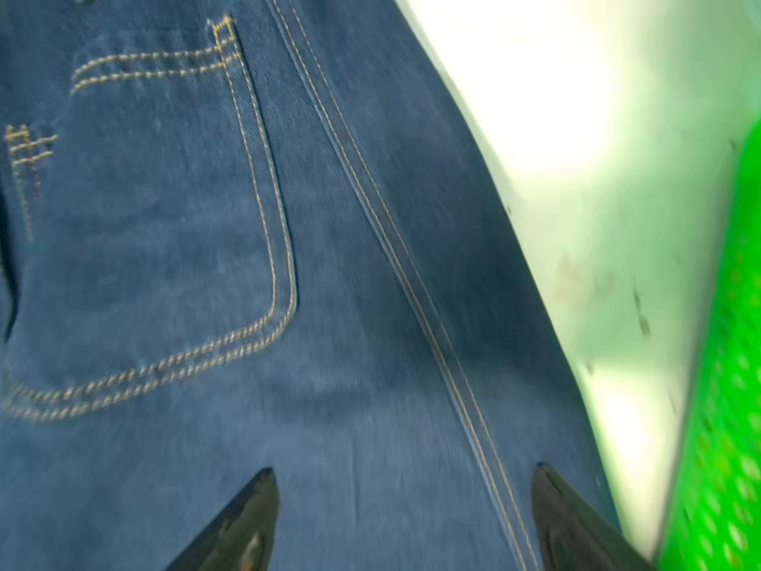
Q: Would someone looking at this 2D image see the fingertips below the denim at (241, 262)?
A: Yes
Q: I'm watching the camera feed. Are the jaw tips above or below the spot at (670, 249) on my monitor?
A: Below
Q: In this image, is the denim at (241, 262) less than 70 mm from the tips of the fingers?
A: No
